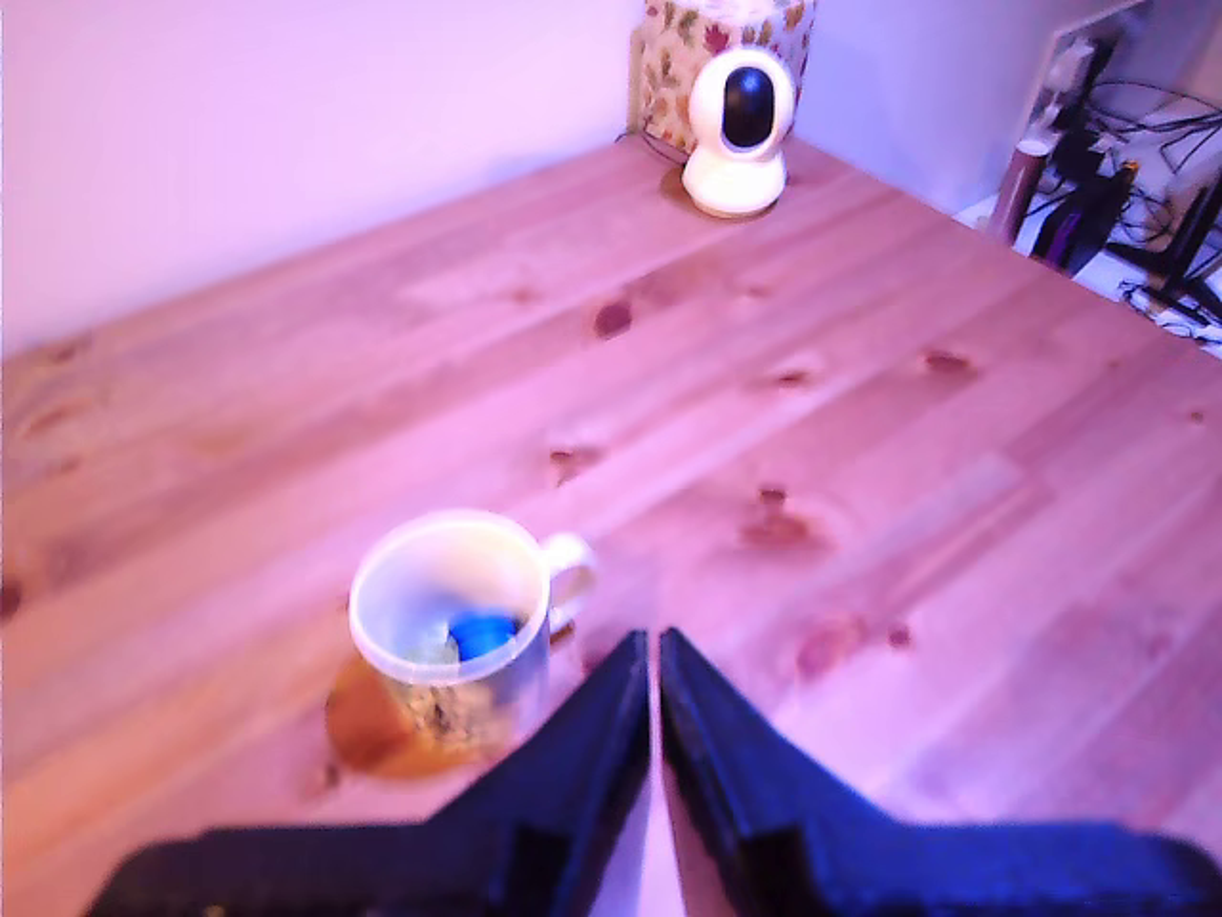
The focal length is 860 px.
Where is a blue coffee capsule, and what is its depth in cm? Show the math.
Location: (482, 633)
Edges: (456, 643), (512, 618)
Span in the image = √((512 - 456)² + (643 - 618)²) = 61 px
Real span ≈ 2.9 cm
Depth = focal length × real span / span in the image = 860 × 2.9 / 61 = 40.9 cm
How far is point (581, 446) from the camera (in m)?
0.535
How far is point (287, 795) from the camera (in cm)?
38.6
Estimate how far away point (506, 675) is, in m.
0.354
